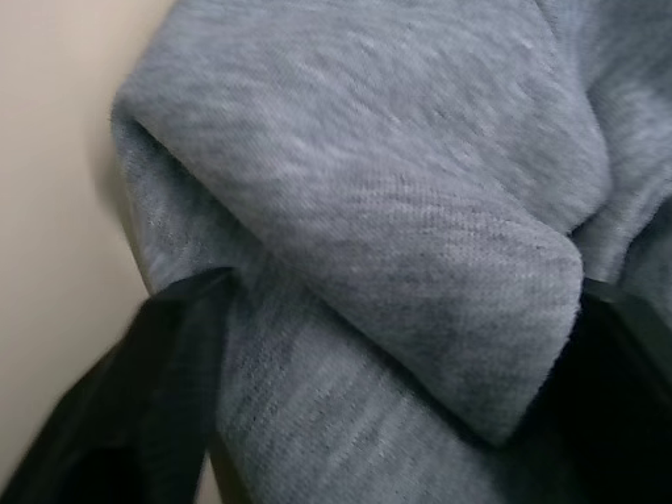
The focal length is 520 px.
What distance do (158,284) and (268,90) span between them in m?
0.041

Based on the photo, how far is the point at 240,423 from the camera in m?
0.083

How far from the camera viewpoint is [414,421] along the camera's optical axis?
0.079m

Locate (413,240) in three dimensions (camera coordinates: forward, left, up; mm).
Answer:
(75, -11, 2)

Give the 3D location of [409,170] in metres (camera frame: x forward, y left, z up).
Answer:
(0.082, -0.012, 0.013)

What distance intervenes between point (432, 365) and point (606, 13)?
0.088m

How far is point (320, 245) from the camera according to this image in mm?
78

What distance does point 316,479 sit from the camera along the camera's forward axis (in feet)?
0.249

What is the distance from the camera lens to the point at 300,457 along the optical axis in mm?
78

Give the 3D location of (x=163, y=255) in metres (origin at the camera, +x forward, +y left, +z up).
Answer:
(0.097, 0.032, -0.001)

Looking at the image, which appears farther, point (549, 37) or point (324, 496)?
point (549, 37)

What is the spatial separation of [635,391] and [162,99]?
83mm

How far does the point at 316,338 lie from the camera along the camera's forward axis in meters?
0.083

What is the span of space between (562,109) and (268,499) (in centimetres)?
8.5

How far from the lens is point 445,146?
90 mm

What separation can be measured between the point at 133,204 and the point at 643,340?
88mm

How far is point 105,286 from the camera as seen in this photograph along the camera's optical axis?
9.9 cm

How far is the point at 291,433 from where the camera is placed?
0.262 feet

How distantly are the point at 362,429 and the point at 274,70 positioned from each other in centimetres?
6.0
